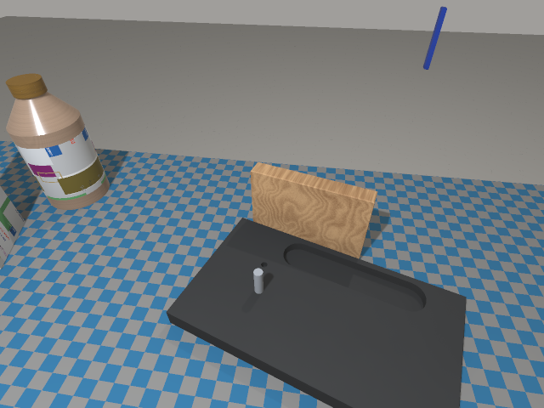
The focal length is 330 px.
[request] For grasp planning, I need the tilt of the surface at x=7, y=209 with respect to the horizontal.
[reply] 90 deg
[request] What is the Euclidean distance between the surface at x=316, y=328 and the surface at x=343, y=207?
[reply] 10 centimeters
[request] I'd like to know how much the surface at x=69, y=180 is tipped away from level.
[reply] 90 deg
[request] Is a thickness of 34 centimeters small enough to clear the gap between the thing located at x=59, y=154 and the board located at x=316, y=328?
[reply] no
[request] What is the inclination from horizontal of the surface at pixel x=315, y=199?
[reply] 90 deg
